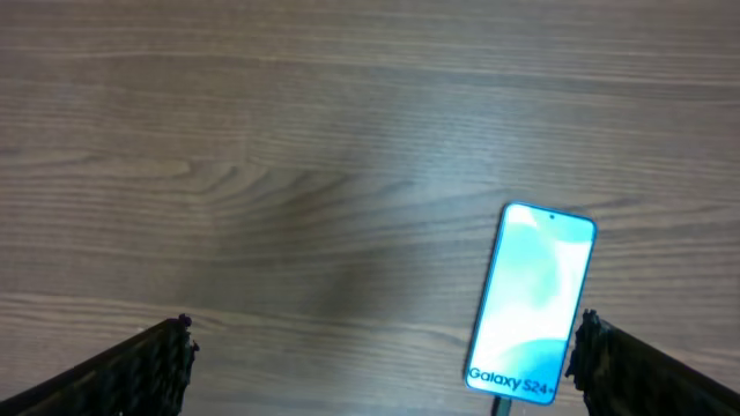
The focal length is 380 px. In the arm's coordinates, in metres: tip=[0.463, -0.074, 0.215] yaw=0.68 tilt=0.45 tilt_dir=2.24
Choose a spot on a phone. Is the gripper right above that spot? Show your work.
Phone: pixel (546, 240)
Going straight down, the gripper lands at: (369, 248)
Gap right in the picture: about 0.142 m
Gap up in the picture: about 0.009 m
Picture right, in the arm's axes = (cos(yaw), sin(yaw)) = (cos(0.68), sin(0.68)) = (0.778, 0.629)
Picture up, in the arm's axes = (-sin(yaw), cos(yaw)) = (-0.629, 0.778)
Move = gap right * picture right + gap up * picture up = 0.142 * (0.778, 0.629) + 0.009 * (-0.629, 0.778) = (0.105, 0.096) m
Goal = tip + move = (0.463, -0.074) + (0.105, 0.096) = (0.568, 0.022) m
Distance to move = sqrt(0.105^2 + 0.096^2) = 0.142 m
Lined up (within 0.02 m)? 0.142 >= 0.02, so no
